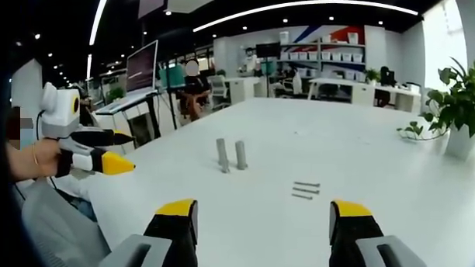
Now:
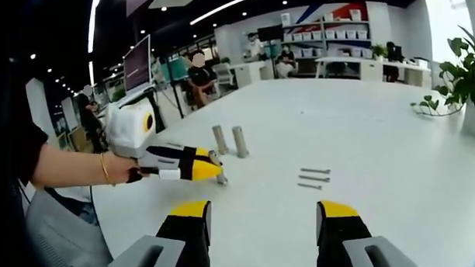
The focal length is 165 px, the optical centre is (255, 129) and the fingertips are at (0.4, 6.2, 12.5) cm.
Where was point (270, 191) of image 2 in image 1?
[267, 200]
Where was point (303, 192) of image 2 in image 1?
[297, 202]
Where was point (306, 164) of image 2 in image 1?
[299, 177]
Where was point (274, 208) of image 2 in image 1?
[271, 214]
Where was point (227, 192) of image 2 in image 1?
[226, 200]
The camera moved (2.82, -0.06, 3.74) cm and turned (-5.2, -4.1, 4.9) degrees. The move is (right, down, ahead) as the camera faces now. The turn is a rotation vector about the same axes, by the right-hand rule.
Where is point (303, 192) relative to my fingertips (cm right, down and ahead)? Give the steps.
Same point in image 1: (297, 202)
Lens distortion: small
Corrected for the turn = (297, 202) rotated by (5.2, 4.1, -4.9) degrees = (314, 182)
Disparity in x = 314 - 303 = 11 px
Pixels from centre = 314 - 255 = 59 px
Depth = (focal length * move right - pixels from centre * move ahead) / disparity = (165 * 2.82 - 59 * 3.74) / 11 = (465.3 - 220.66) / 11 = 244.64 / 11 = 22.2 cm
Right of the camera: about 7.1 cm
Down from the camera: about 9.2 cm
From the fingertips = (right, down, depth) - fingertips = (7.1, 9.2, 22.2) - (0.4, 6.2, 12.5) = (6.7, 3.0, 9.7) cm
Between the fingers? no
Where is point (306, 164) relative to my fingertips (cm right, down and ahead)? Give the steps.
Same point in image 1: (299, 177)
Lens distortion: small
Corrected for the turn = (299, 177) rotated by (5.2, 4.1, -4.9) degrees = (314, 158)
Disparity in x = 314 - 306 = 8 px, too small to triangulate
Estimated depth: about 28.5 cm
Right of the camera: about 9.3 cm
Down from the camera: about 6.2 cm
From the fingertips = (right, down, depth) - fingertips = (9.3, 6.2, 28.5) - (0.4, 6.2, 12.5) = (8.9, 0.0, 16.0) cm
Between the fingers? no
